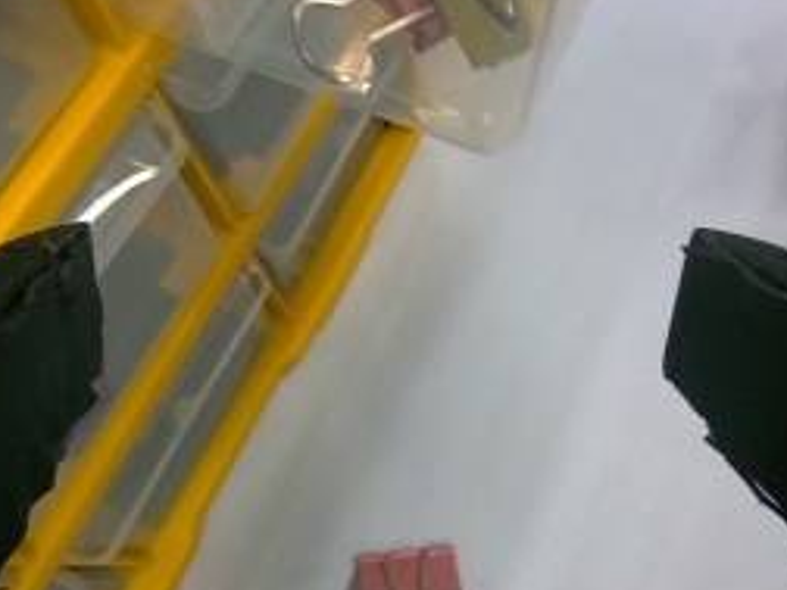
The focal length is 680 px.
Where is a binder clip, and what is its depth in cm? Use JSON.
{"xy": [407, 575], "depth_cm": 28.1}
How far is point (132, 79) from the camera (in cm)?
15.9
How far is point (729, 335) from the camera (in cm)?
8.1
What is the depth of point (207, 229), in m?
0.225
